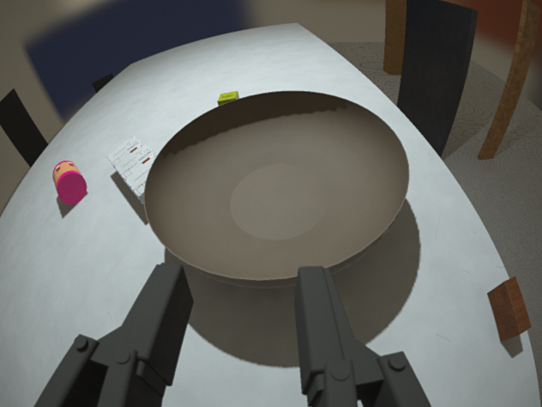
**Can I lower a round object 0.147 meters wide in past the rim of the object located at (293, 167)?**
yes

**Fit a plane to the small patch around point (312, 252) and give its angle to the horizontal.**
28°

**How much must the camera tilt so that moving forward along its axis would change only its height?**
40°

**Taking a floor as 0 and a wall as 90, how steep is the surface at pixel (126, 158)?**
0°

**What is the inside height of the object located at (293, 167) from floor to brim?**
0.072 meters

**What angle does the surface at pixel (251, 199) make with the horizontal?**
0°

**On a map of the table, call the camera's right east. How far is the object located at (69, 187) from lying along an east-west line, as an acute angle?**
36°

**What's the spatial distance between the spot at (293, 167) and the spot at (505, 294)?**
0.285 meters

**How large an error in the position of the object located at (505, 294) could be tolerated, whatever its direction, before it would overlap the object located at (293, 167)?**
0.135 meters

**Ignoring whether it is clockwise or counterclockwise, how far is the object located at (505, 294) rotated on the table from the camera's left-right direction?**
88°

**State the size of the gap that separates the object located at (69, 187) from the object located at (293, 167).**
0.220 meters

